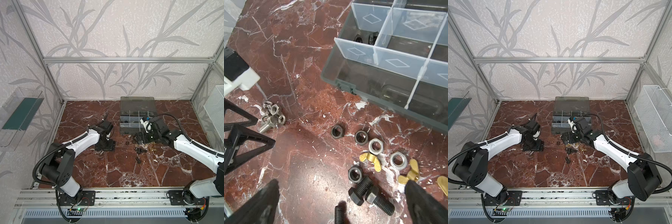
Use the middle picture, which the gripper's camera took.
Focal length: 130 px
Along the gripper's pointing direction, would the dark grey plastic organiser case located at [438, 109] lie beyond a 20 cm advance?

No

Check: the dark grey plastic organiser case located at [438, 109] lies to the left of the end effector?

No

